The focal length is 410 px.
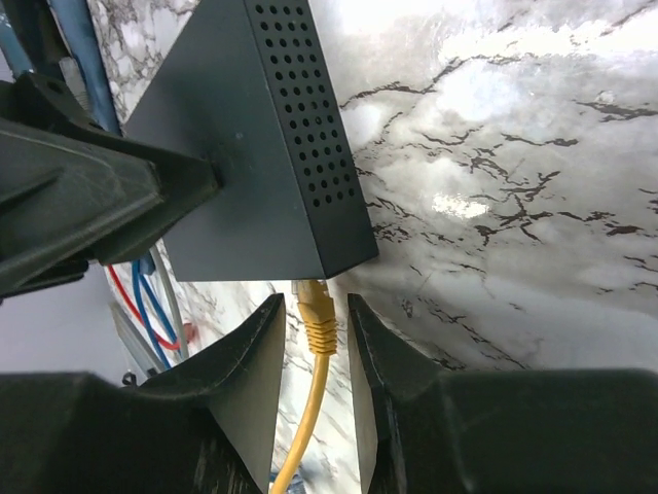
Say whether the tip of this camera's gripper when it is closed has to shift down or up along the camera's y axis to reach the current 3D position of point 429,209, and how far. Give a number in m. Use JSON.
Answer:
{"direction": "up", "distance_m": 0.031}

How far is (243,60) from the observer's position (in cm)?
12.4

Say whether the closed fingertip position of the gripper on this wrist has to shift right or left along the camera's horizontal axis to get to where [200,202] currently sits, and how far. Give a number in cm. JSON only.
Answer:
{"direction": "left", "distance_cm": 4.8}

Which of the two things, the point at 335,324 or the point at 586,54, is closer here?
the point at 586,54

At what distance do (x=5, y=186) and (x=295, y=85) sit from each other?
0.101m

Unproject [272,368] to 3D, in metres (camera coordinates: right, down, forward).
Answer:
(-0.016, 0.033, 0.113)

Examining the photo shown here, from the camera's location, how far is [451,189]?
11.1 cm

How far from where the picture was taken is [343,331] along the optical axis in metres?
0.174

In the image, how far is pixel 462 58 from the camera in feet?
0.321

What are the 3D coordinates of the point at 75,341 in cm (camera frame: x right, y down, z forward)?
(-44.7, 16.0, 69.7)

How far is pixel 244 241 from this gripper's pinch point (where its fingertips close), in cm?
4.0

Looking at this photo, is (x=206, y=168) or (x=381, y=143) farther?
(x=206, y=168)

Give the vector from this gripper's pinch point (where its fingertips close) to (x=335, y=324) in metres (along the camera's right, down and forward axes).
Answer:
(0.008, 0.010, 0.011)

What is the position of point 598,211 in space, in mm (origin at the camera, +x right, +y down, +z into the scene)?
(57, -8, 85)

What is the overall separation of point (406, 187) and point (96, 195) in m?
0.100

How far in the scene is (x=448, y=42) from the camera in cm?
9.9

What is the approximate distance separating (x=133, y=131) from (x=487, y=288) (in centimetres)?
21.3

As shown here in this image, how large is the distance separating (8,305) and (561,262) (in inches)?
29.73

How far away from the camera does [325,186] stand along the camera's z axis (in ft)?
0.423

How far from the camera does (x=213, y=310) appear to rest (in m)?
0.296

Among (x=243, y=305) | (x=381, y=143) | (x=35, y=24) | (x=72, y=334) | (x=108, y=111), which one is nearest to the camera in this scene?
(x=381, y=143)

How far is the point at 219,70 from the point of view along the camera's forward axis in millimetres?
137

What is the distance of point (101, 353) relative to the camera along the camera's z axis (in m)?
0.738

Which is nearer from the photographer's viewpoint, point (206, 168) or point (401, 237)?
point (401, 237)

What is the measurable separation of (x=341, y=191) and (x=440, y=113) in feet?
0.132

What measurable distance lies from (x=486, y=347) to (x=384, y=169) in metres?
0.062

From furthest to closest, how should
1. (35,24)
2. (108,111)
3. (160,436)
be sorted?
(35,24) > (108,111) > (160,436)
